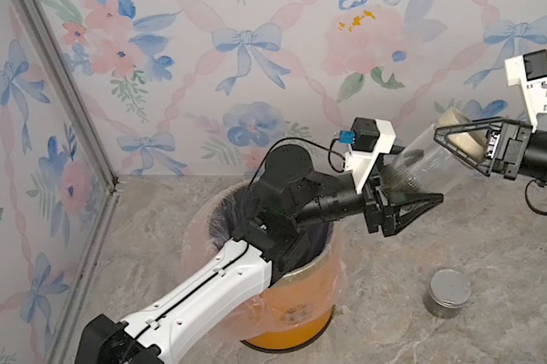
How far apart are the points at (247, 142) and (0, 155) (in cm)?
52.7
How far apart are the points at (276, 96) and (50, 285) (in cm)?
63.8
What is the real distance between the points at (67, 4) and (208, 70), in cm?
28.7
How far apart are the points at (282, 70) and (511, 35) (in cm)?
48.2
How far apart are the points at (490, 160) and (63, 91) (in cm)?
90.6
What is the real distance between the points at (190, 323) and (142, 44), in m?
0.721
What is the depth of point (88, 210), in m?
1.181
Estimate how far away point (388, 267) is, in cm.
106.8
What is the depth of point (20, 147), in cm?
90.7
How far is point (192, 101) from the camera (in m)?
1.090
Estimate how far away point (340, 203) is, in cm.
61.7
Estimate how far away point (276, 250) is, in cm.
58.3
